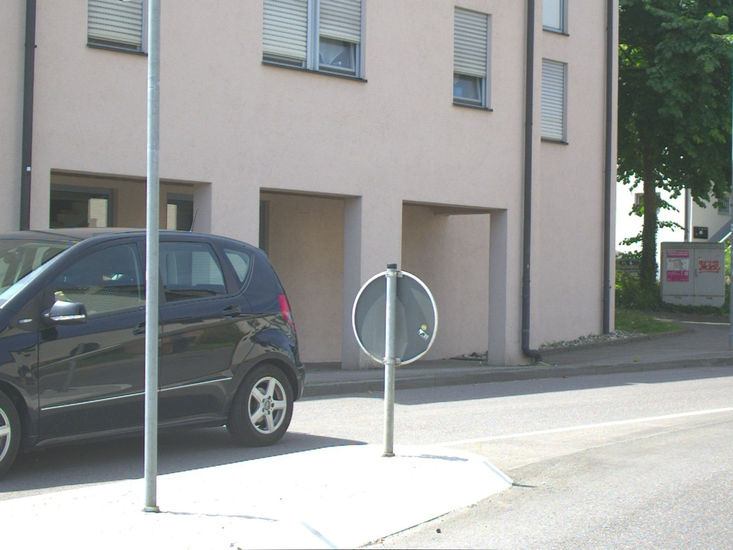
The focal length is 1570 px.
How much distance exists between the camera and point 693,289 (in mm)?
35646

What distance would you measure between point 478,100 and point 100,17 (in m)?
6.62

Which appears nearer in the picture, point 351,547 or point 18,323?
point 351,547

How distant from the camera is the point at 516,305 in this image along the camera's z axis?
22601 mm

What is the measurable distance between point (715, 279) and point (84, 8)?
21873 mm

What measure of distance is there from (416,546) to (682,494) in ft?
8.11

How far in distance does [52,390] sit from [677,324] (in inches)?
806

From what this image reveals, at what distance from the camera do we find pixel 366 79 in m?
20.3

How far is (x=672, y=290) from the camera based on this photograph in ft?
123

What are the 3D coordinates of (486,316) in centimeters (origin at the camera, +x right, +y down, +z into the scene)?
(188, 66, 2471)

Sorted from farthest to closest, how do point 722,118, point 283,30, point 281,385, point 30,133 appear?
point 722,118 → point 283,30 → point 30,133 → point 281,385

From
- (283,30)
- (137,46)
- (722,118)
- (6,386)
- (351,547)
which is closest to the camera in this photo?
(351,547)

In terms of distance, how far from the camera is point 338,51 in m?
20.1

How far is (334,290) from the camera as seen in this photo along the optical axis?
876 inches

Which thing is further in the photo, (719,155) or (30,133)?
(719,155)

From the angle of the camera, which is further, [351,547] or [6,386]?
[6,386]

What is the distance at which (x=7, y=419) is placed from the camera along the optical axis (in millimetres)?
9594

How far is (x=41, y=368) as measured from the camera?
976cm

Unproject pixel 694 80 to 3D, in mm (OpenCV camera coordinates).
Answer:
(7238, -4249, 34646)

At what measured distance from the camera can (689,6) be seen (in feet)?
98.6

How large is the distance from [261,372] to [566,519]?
3.20m

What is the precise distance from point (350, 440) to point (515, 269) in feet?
35.6

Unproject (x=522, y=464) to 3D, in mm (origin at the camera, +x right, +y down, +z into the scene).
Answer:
(1087, 1312, 10992)
